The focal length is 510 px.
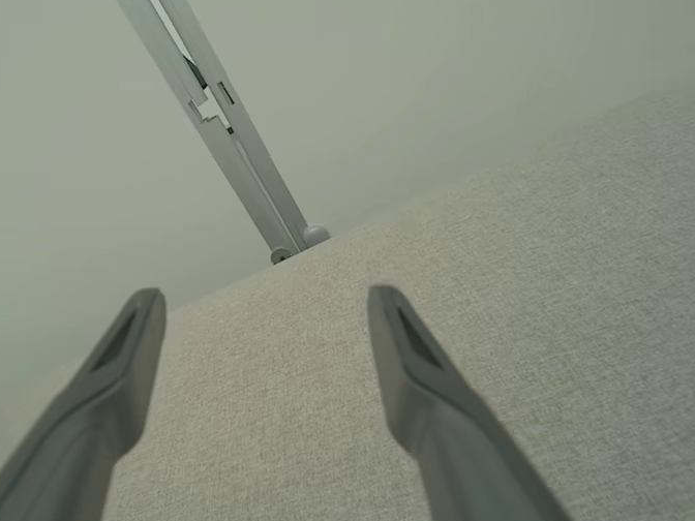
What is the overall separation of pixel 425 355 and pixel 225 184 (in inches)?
27.96

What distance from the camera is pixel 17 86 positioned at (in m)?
0.65

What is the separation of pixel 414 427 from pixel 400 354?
13 mm

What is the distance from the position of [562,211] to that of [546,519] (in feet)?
1.06

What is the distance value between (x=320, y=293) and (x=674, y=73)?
658 mm

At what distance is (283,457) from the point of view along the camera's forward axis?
0.28 m

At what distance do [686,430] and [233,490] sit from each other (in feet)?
0.67

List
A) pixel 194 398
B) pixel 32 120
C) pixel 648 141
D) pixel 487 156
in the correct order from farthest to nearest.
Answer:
pixel 487 156
pixel 32 120
pixel 648 141
pixel 194 398

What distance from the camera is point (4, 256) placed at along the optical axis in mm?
764

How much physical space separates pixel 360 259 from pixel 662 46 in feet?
1.97

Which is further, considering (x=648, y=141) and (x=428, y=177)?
(x=428, y=177)

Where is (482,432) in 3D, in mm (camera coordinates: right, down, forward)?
(20, 25, 80)

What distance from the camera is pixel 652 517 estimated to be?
0.20 meters

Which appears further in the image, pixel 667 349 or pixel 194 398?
pixel 194 398

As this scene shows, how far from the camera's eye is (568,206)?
1.209 ft

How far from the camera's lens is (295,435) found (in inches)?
11.29

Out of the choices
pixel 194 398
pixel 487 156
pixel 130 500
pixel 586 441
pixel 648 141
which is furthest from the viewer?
pixel 487 156

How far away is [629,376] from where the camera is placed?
24.6 centimetres

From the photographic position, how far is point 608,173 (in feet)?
1.26

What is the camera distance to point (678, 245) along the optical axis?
299 mm

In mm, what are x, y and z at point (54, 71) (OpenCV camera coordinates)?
(-404, -265, 650)

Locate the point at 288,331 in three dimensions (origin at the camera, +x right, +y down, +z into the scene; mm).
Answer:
(-43, 52, 373)

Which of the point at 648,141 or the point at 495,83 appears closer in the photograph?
the point at 648,141
